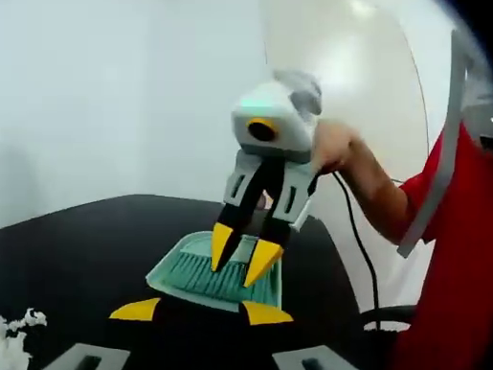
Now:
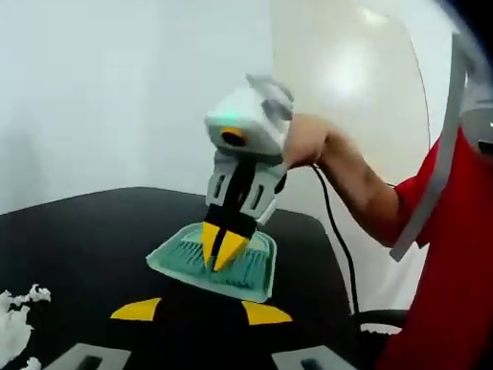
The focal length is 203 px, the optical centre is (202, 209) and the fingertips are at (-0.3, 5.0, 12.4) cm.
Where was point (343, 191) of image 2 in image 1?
[357, 190]
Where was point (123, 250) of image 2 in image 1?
[129, 257]
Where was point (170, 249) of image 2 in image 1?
[174, 263]
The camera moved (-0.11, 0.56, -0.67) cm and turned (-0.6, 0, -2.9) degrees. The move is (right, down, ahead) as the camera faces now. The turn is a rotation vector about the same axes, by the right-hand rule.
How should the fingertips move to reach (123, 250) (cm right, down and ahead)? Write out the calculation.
In image 1: (129, 257)
Lens distortion: small
With the camera's turn undone = (129, 257) rotated by (0.6, 0, 2.9) degrees = (127, 251)
Disparity in x = 127 − 123 = 4 px, too small to triangulate
Depth by eye ≈ 27.0 cm
Right of the camera ≈ -11.4 cm
Down from the camera ≈ 5.9 cm
Offset = (right, down, depth) − fingertips = (-11.4, 5.9, 27.0) − (-0.3, 5.0, 12.4) = (-11.1, 0.9, 14.6) cm
Between the fingers? no
